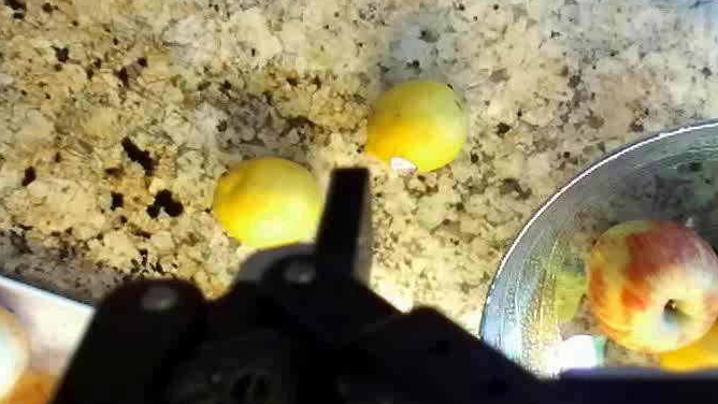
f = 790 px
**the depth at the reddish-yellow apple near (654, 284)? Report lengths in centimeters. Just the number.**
45.2

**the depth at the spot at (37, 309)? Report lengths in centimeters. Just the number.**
63.6

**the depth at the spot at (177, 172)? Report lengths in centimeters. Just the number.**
58.5

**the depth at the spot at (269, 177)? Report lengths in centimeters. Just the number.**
51.7

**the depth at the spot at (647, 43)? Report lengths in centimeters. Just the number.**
47.9

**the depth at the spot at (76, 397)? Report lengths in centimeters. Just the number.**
9.5

